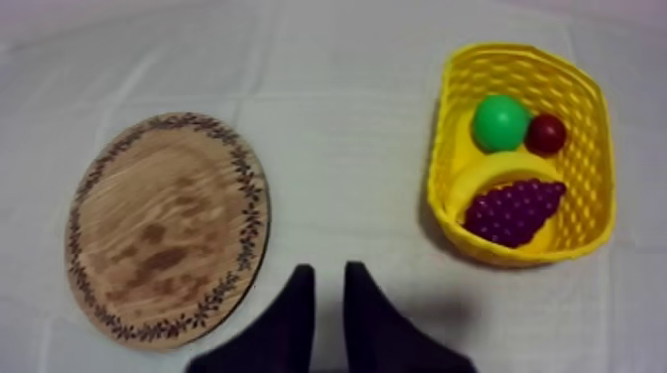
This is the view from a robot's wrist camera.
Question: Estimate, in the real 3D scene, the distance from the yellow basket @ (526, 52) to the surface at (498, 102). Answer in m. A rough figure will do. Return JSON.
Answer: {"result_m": 0.06}

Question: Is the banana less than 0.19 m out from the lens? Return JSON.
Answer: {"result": false}

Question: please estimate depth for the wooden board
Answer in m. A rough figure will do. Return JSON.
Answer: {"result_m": 0.43}

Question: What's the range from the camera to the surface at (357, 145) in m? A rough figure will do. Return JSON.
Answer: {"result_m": 0.45}

